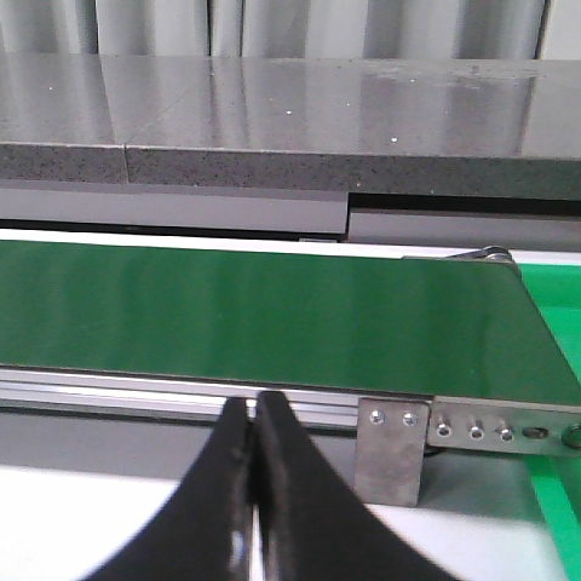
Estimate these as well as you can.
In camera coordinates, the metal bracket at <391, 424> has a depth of 296 mm.
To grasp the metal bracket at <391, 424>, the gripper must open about 33 mm.
